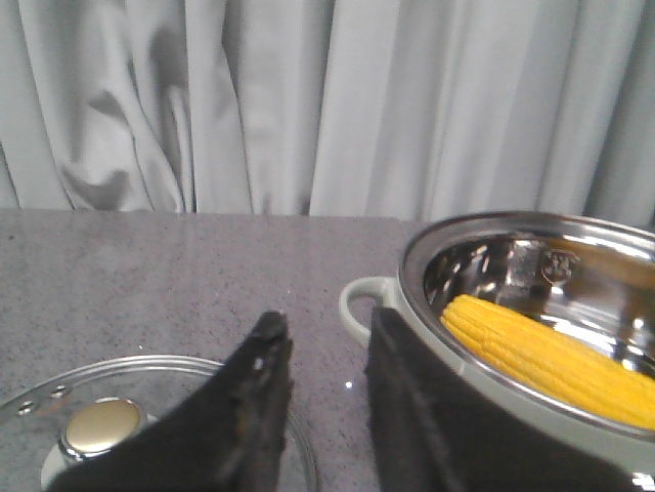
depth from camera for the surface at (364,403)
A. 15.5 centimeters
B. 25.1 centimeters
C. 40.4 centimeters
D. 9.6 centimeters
C
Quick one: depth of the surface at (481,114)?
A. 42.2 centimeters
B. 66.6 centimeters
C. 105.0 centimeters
B
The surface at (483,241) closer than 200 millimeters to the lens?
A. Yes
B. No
B
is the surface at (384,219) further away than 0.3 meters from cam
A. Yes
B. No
A
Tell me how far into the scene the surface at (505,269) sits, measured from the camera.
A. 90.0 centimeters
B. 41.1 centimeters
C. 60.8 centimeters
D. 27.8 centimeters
B
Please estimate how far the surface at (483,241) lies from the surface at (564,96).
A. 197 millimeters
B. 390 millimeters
B
